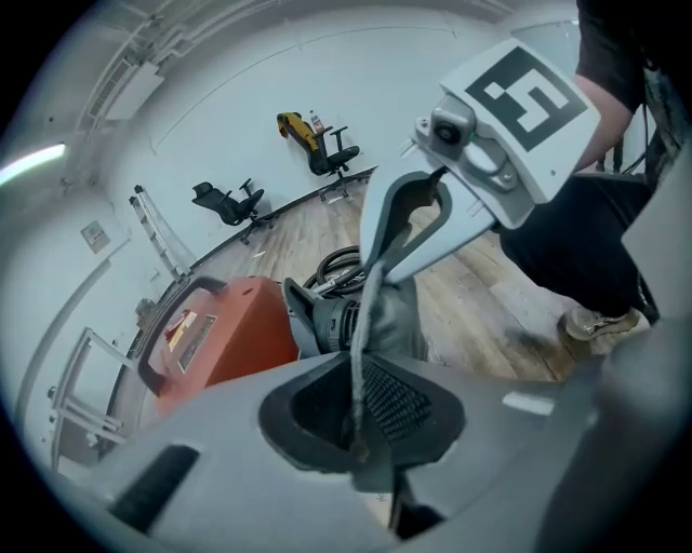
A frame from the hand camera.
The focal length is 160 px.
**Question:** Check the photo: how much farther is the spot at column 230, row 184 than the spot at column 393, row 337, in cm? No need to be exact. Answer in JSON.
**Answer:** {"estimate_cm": 168}

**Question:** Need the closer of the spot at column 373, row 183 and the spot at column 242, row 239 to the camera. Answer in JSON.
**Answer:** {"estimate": "spot at column 373, row 183"}

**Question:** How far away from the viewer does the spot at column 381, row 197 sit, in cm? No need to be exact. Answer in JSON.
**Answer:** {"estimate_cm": 11}

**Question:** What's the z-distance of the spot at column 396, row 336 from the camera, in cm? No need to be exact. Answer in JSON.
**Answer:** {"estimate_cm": 13}

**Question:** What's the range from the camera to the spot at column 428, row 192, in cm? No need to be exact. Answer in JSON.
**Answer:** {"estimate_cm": 12}

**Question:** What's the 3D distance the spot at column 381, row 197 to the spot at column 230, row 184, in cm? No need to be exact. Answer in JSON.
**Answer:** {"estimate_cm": 269}

